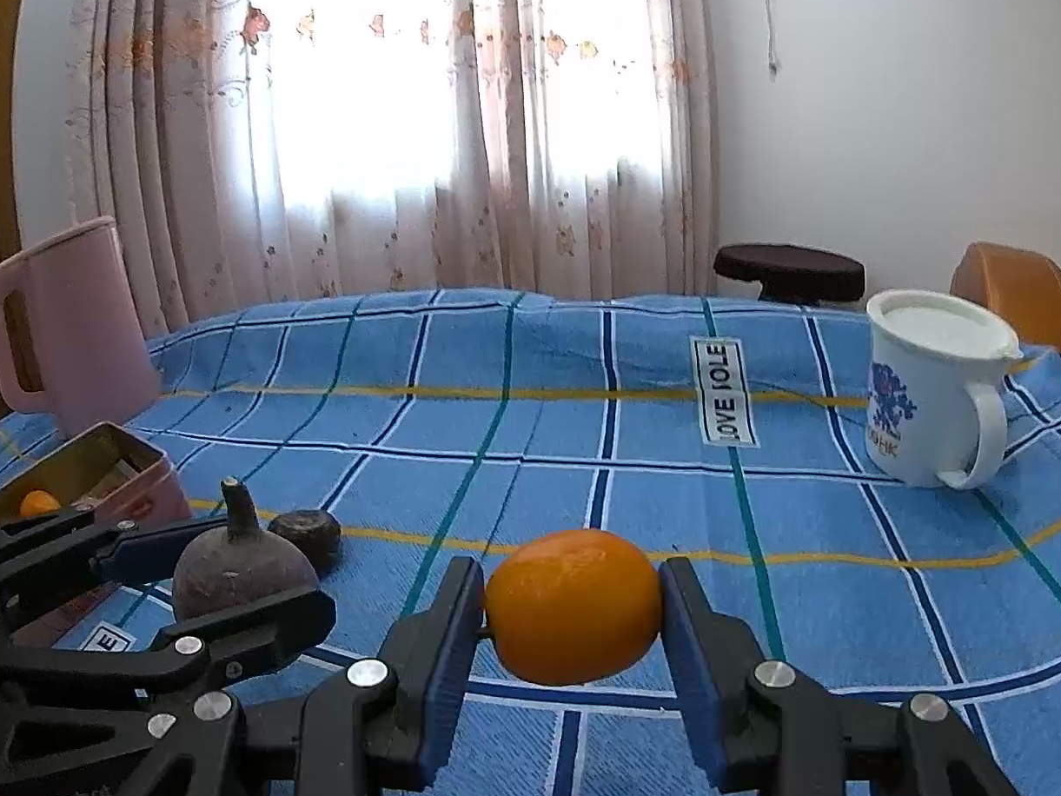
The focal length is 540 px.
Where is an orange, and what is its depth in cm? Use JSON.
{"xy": [576, 597], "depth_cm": 10.4}
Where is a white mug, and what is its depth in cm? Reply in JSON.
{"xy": [943, 354], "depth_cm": 22.4}
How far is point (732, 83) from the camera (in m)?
2.025
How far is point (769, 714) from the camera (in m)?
0.069
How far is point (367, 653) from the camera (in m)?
0.193
